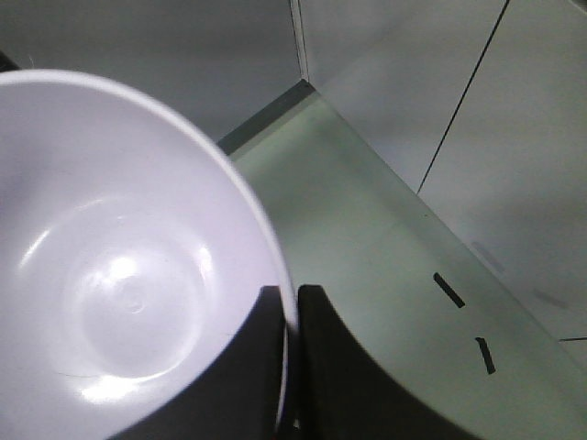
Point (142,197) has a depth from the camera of 157mm.
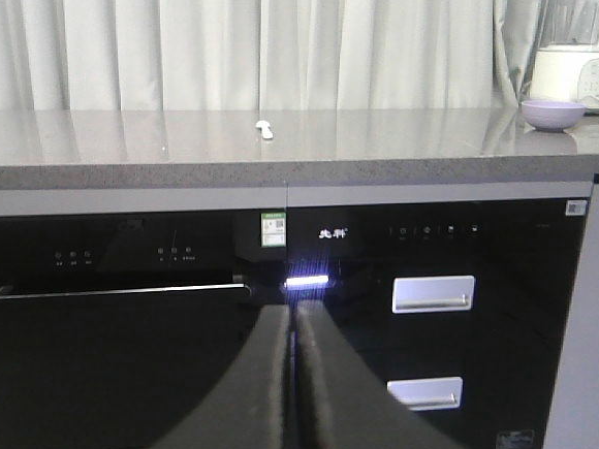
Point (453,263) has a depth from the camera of 1009mm.
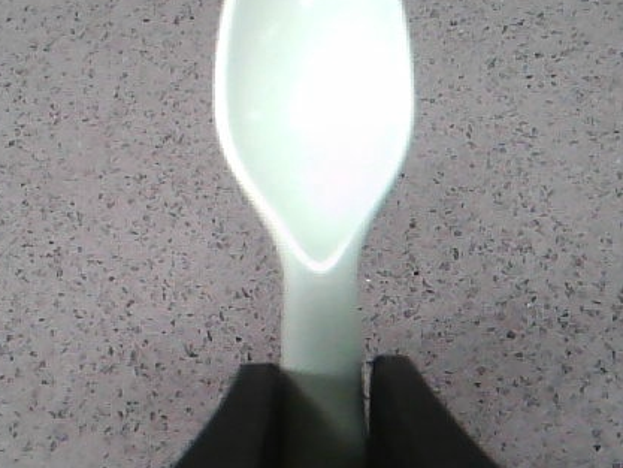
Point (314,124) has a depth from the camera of 124mm.
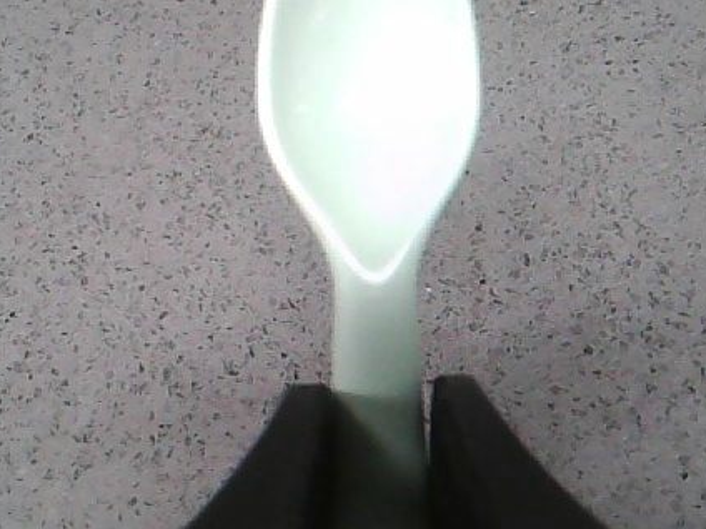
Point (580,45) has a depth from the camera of 306mm.
